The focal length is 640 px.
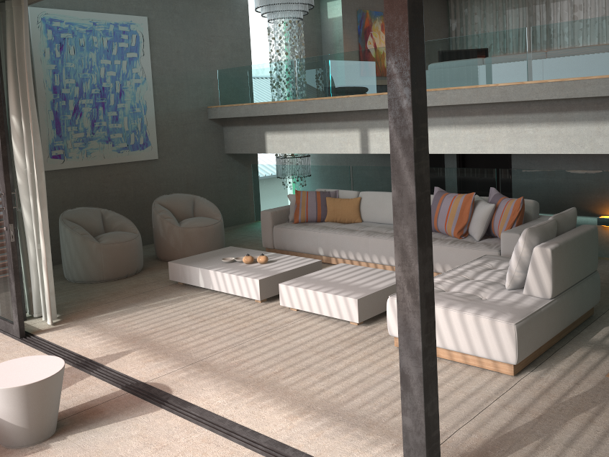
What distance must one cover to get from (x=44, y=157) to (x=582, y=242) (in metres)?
6.32

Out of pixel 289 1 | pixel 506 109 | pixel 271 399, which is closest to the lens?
pixel 271 399

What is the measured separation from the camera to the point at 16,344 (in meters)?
5.43

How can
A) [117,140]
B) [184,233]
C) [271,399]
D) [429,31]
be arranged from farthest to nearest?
[429,31]
[117,140]
[184,233]
[271,399]

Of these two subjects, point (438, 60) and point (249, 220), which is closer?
point (438, 60)

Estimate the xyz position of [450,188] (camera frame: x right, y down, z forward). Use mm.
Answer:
(1865, -509, 8141)

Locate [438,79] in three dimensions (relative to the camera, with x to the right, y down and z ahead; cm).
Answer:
(156, -174, 731)

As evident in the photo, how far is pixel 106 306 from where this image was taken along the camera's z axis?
6.32 meters

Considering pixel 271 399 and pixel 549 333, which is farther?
pixel 549 333

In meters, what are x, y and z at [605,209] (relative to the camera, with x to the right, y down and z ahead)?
(3.25, -0.21, 6.91)

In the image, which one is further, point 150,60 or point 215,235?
point 150,60

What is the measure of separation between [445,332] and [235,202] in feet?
21.3

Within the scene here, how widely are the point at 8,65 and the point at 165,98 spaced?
12.3 feet

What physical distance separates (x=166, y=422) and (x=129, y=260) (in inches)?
148

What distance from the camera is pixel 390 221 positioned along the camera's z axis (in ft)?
25.0

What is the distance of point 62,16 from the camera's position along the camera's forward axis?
7.97m

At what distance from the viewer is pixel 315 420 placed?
12.5 feet

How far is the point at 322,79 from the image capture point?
847 centimetres

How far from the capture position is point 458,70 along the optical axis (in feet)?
23.3

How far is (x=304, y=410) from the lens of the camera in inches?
155

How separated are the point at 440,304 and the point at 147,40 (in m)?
6.34

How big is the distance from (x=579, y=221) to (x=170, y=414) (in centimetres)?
511

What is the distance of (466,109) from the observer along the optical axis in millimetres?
7230
